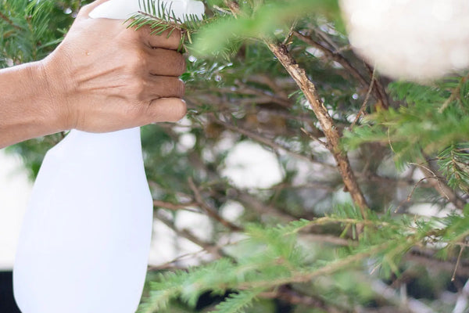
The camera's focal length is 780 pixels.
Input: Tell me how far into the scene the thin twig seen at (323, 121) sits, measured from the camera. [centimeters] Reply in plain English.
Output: 69.9 centimetres from the camera.
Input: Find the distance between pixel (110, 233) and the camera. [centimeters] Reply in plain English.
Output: 76.7 centimetres, roughly.
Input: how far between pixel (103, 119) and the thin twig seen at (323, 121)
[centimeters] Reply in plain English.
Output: About 20.9 centimetres, straight-line.
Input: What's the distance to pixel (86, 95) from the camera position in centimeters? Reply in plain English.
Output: I'd say 74.3 centimetres.
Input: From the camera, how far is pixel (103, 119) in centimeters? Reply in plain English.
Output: I'd estimate 74.3 centimetres.
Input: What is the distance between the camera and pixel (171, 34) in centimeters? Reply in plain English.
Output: I'd estimate 73.3 centimetres.
